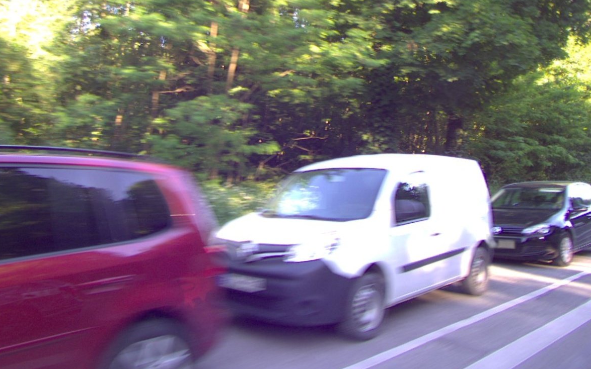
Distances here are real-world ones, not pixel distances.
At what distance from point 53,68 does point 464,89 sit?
15481mm

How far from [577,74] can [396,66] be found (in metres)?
23.8

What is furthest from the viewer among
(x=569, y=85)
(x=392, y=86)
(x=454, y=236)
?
(x=569, y=85)

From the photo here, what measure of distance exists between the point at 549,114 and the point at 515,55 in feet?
51.2

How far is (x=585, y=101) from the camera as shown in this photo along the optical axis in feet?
97.5

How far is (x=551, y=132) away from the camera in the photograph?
30.6 meters

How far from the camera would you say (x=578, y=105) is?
2819 centimetres

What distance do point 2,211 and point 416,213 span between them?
13.2ft

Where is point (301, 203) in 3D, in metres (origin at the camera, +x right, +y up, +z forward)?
(0.05, -0.20, 5.54)

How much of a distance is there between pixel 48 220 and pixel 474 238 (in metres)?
5.45

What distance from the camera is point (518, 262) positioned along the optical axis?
9494mm

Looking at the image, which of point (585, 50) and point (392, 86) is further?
point (585, 50)

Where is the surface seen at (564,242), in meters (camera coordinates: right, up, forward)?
(4.58, -0.95, 9.34)

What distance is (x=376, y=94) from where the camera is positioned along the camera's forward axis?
18.2 meters

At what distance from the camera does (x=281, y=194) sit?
619 cm

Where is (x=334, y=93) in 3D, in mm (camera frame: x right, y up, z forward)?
(1291, 3014, 17478)

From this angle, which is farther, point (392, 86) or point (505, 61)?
point (392, 86)

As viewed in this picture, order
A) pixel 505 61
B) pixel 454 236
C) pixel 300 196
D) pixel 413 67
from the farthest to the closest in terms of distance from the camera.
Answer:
pixel 413 67 > pixel 505 61 > pixel 454 236 > pixel 300 196

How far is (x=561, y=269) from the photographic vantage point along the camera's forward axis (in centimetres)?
893

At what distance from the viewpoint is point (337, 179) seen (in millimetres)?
5899

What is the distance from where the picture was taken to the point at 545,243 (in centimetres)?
909

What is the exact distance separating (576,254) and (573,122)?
79.1ft

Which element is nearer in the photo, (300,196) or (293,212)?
(293,212)
